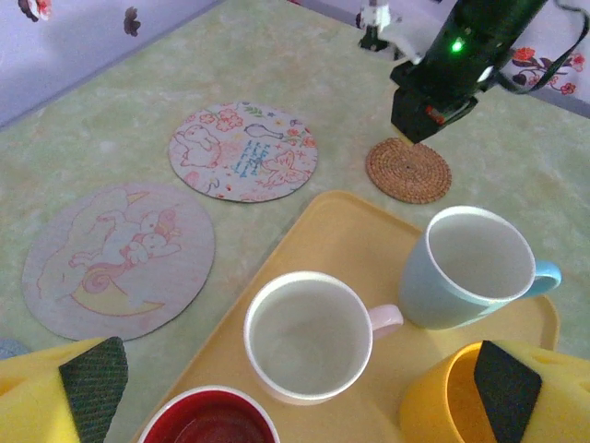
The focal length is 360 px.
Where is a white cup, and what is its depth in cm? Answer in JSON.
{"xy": [310, 329], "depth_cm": 31.3}
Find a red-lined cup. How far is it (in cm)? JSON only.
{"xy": [207, 414], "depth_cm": 27.3}
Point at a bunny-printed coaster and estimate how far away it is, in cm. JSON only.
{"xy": [241, 151], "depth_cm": 45.1}
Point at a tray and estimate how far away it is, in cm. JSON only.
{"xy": [343, 237], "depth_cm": 38.9}
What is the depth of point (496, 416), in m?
0.090
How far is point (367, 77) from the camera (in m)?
0.566
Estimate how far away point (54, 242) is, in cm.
36.0
